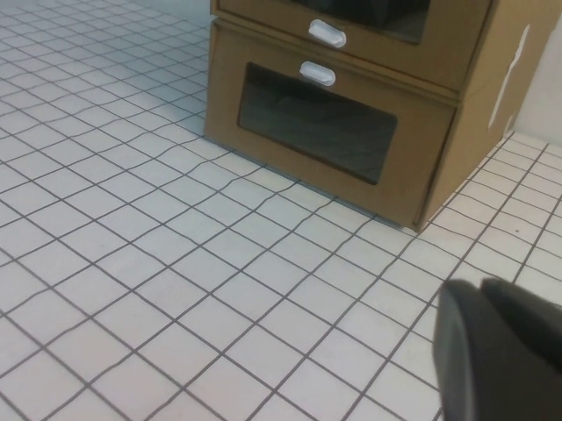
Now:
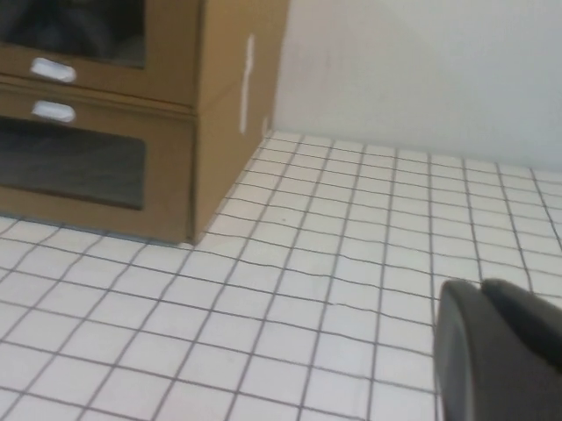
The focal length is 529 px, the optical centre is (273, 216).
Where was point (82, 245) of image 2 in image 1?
[313, 204]
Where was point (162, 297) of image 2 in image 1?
[381, 275]
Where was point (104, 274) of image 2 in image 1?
[331, 237]
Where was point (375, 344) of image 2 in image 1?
out of view
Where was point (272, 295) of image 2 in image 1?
hidden
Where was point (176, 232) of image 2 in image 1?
[404, 215]
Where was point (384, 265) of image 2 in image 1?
out of view
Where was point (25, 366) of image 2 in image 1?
[257, 300]
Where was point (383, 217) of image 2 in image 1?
out of view
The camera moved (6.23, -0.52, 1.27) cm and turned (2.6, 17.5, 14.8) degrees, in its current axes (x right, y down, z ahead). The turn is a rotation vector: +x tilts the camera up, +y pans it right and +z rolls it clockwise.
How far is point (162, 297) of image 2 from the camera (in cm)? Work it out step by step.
In image 1: (381, 275)
Lens distortion: small
Without the rotation = (381, 275) rotated by (-2.6, -17.5, -14.8) degrees = (234, 289)
Shift in x = 234 - 162 = 72 px
Pixels from centre = 234 - 273 = -39 px
Depth = (focal length * move right - pixels from centre * move ahead) / shift = (529 * 6.23 - (-39) * 1.27) / 72 = (3295.67 - (-49.53)) / 72 = 3345.2 / 72 = 46.5 cm
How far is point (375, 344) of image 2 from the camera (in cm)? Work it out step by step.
In image 1: out of view, so can't triangulate
Depth: about 43.4 cm
